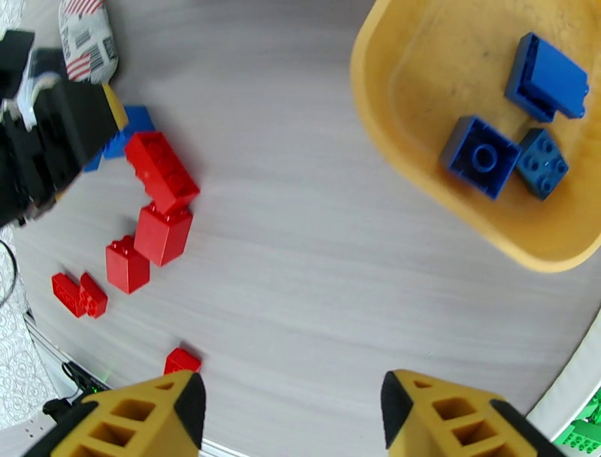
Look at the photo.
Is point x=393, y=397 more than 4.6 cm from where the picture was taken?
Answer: yes
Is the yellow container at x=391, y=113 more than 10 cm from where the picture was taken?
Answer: yes
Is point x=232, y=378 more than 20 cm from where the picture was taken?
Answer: yes
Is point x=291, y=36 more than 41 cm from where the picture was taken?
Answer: no
